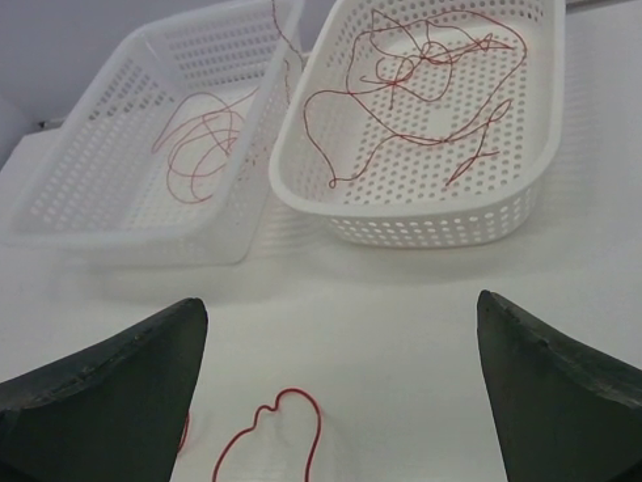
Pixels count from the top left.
Q: How far is point <532, 469> away from point <127, 414>, in millimeters?
A: 80 millimeters
Q: How long would a straight line from point <363, 351> to point <237, 108> be, in millimeters?
A: 393 millimeters
Q: Checking: how far is point <178, 427> from my camera right now, in millimeters?
A: 128 millimeters
Q: Distance from point <178, 427> to point <512, 343>, in millimeters?
A: 82 millimeters
